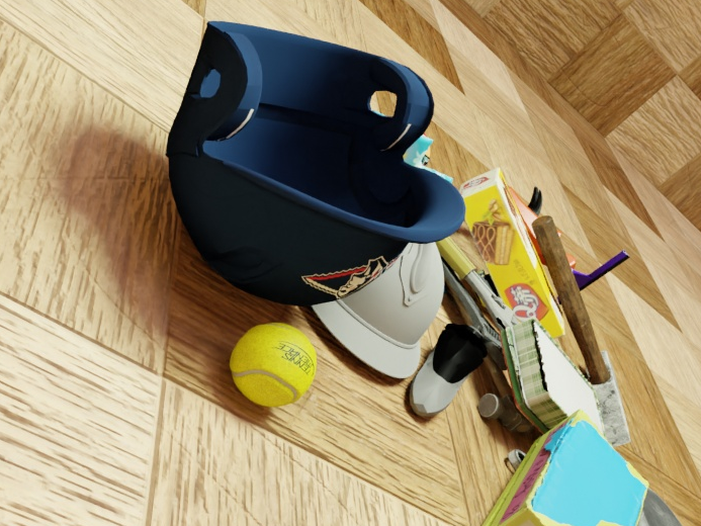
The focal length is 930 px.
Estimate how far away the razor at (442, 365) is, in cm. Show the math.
Opposite edges: (473, 329), (418, 416)
True size across the line of sight ≈ 10.9 cm
Apparent size = sqrt((473 - 418)^2 + (416 - 329)^2) = 103 px
Distance = focal length * true size / apparent size = 930 * 10.9 / 103 = 98.4 cm
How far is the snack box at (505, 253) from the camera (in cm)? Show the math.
Opposite edges: (478, 175), (555, 337)
True size across the line of sight ≈ 24.5 cm
Apparent size = sqrt((555 - 478)^2 + (337 - 175)^2) = 179 px
Distance = focal length * true size / apparent size = 930 * 24.5 / 179 = 127.3 cm
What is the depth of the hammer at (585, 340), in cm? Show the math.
Opposite edges: (542, 216), (624, 445)
True size across the line of sight ≈ 33.3 cm
Apparent size = sqrt((624 - 542)^2 + (445 - 216)^2) = 243 px
Distance = focal length * true size / apparent size = 930 * 33.3 / 243 = 127.4 cm
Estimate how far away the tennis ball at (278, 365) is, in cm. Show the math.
Opposite edges: (229, 364), (317, 364)
True size across the line of sight ≈ 6.9 cm
Apparent size = 317 - 229 = 88 px
Distance = focal length * true size / apparent size = 930 * 6.9 / 88 = 72.9 cm
